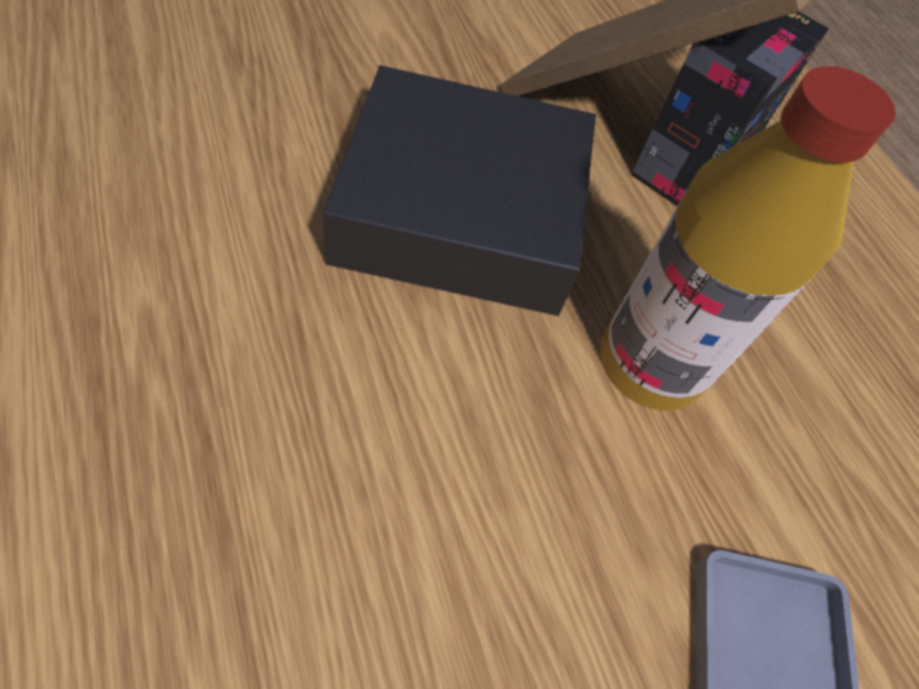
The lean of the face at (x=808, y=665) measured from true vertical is 90 degrees.
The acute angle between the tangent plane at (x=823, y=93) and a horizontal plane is 0 degrees.
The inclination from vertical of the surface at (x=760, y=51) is 90 degrees.
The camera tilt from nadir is 32 degrees.
